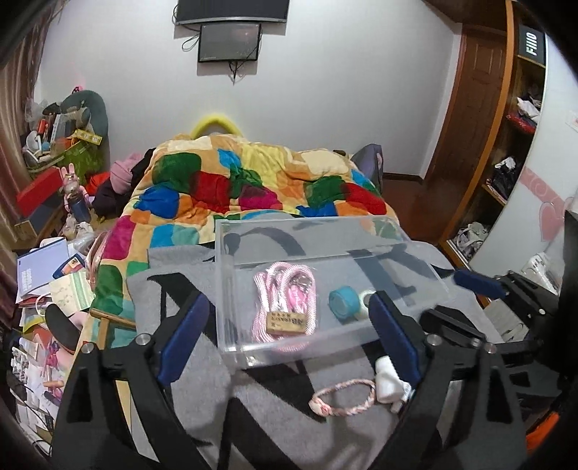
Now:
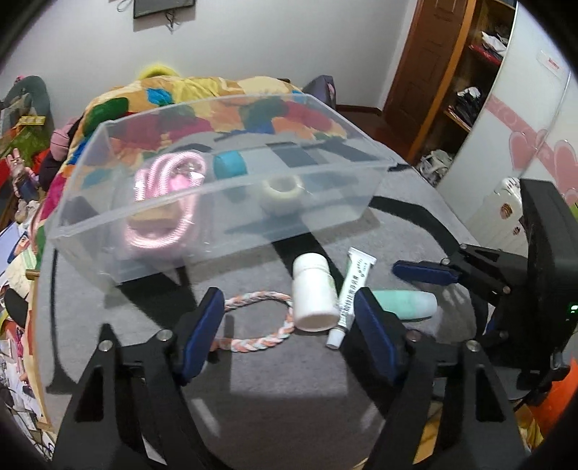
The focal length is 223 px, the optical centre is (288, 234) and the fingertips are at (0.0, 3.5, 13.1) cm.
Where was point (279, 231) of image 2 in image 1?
[366, 336]
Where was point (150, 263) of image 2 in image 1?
[278, 358]
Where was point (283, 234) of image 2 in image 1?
[368, 339]
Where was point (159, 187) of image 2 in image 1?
[280, 295]
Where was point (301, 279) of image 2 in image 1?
[382, 374]
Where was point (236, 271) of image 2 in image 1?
[338, 364]
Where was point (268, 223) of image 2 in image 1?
[359, 331]
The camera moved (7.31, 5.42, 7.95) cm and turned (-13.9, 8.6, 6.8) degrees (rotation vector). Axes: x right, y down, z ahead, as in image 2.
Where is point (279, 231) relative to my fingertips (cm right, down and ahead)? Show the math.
Match in image 1: (366, 336)
Lens distortion: too large to triangulate
Depth ≈ 17.5 cm
Right of the camera = (x - centre x) × depth / focal length = (279 - 288) × 17.5 / 223 = -0.7 cm
Down from the camera = (y - centre y) × depth / focal length = (231 - 234) × 17.5 / 223 = -0.2 cm
From the fingertips = (right, down, depth) - fingertips = (-0.7, -0.2, 17.5) - (0.0, 3.5, 13.1) = (-0.7, -3.7, 4.4) cm
If I closed now, would that point be between the fingertips? no
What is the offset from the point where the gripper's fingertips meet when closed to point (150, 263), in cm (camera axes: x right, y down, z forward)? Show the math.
Match in image 1: (278, 358)
Lens distortion: too large to triangulate
Depth ≈ 13.6 cm
Right of the camera ≈ -9.9 cm
Down from the camera ≈ 2.1 cm
From the fingertips = (right, down, depth) - fingertips = (-9.9, 2.1, 13.6) - (0.0, 3.5, 13.1) = (-9.9, -1.4, 0.5) cm
If I closed now, would that point be between the fingertips? no
